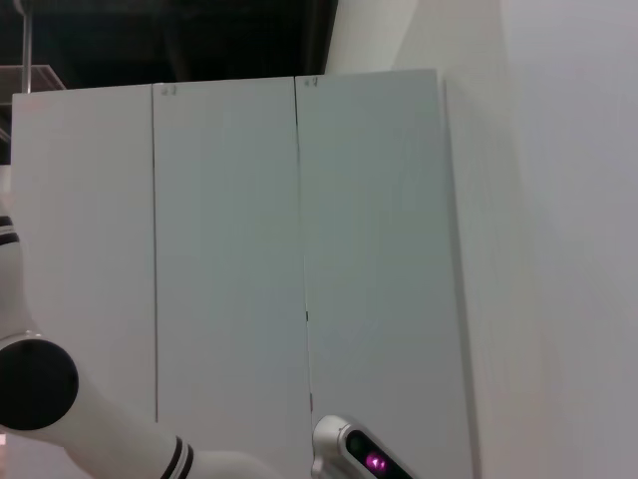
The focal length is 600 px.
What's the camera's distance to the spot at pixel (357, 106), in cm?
About 154.7 cm from the camera.
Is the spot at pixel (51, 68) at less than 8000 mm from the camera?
yes
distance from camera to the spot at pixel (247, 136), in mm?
Somewhere near 1548 mm.
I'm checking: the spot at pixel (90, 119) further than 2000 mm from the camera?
no
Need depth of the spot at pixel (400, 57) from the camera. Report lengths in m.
The depth is 1.917 m.
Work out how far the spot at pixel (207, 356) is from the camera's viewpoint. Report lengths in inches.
Approximately 57.8 in.
